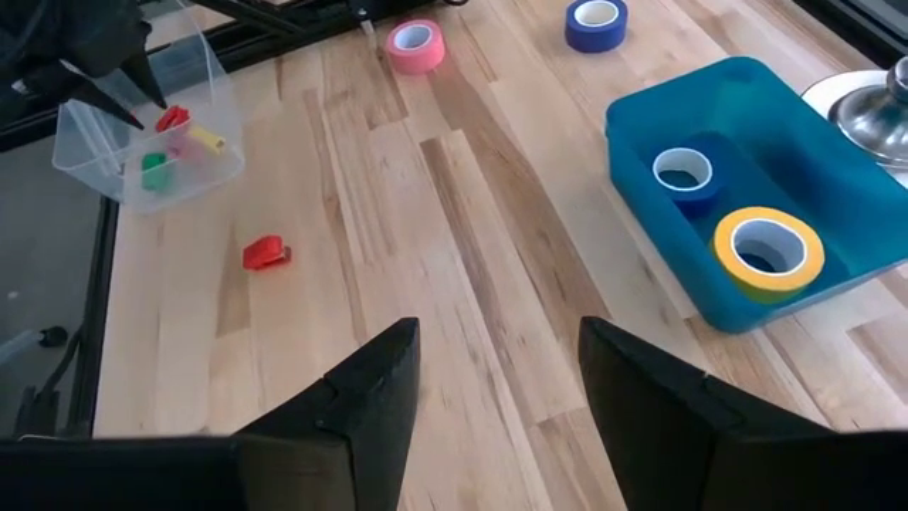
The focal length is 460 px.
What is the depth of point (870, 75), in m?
0.359
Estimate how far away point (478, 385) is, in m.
0.326
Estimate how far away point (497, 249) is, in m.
0.378
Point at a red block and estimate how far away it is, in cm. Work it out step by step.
Location: (266, 254)
Edge pixels: (243, 252), (290, 252)
Size in pixels = 290 - 243 = 47 px
Physical size ≈ 3.9 cm
Depth = focal length · physical size / size in pixels = 460 · 3.9 / 47 = 38.2 cm
